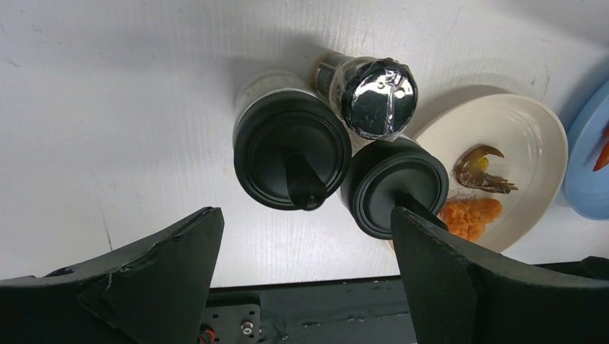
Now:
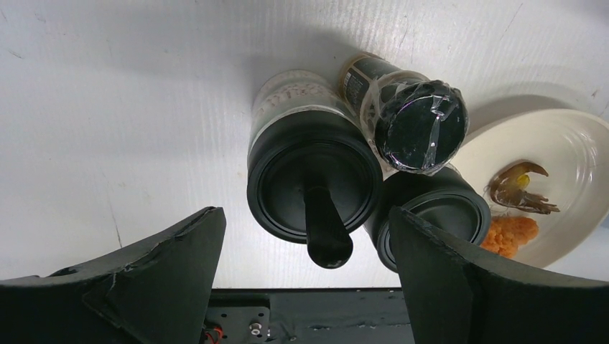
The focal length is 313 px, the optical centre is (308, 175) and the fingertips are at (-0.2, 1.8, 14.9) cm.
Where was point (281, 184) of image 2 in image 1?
[263, 155]
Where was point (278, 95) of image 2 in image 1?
[256, 87]
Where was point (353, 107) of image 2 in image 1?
[324, 95]
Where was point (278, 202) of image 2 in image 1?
[262, 172]
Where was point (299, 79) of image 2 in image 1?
[275, 73]
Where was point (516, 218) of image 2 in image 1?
[482, 199]
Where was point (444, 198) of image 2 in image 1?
[406, 162]
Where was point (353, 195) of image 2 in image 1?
[327, 161]
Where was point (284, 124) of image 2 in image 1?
[262, 102]
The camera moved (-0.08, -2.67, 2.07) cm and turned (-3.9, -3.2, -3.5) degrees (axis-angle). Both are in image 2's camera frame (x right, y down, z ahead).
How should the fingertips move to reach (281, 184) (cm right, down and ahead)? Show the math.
Match in image 1: (263, 155)
Lens distortion: small
With the camera's turn undone = (263, 155) rotated by (3.9, 3.2, 3.5) degrees = (282, 131)
Disparity in y = 131 − 184 = -53 px
Pixels from centre = 131 − 175 = -44 px
Depth = (focal length × move down − pixels from centre × move ahead) ÷ disparity = (313 × (-2.67) − (-44) × 2.07) ÷ (-53) = (-835.71 − (-91.08)) ÷ (-53) = -744.63 ÷ (-53) = 14.0 cm
Right of the camera = (x − centre x) × depth ÷ focal length = (281 − 308) × 14.0 ÷ 313 = -1.2 cm
Down from the camera = (y − centre y) × depth ÷ focal length = (184 − 175) × 14.0 ÷ 313 = 0.4 cm
Offset = (right, down, depth) − fingertips = (-1.2, 0.4, 14.0) − (-0.2, 1.8, 14.9) = (-1.0, -1.4, -0.9) cm
Between the fingers? maybe
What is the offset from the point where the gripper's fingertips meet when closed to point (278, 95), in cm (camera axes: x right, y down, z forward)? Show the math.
Match in image 1: (256, 87)
Lens distortion: small
With the camera's turn undone = (256, 87) rotated by (3.9, 3.2, 3.5) degrees = (279, 62)
Disparity in y = 62 − 95 = -33 px
Pixels from centre = 62 − 175 = -113 px
Depth = (focal length × move down − pixels from centre × move ahead) ÷ disparity = (313 × (-2.67) − (-113) × 2.07) ÷ (-33) = (-835.71 − (-233.91)) ÷ (-33) = -601.8 ÷ (-33) = 18.2 cm
Right of the camera = (x − centre x) × depth ÷ focal length = (278 − 308) × 18.2 ÷ 313 = -1.7 cm
Down from the camera = (y − centre y) × depth ÷ focal length = (95 − 175) × 18.2 ÷ 313 = -4.7 cm
Offset = (right, down, depth) − fingertips = (-1.7, -4.7, 18.2) − (-0.2, 1.8, 14.9) = (-1.5, -6.5, 3.3) cm
Between the fingers? no
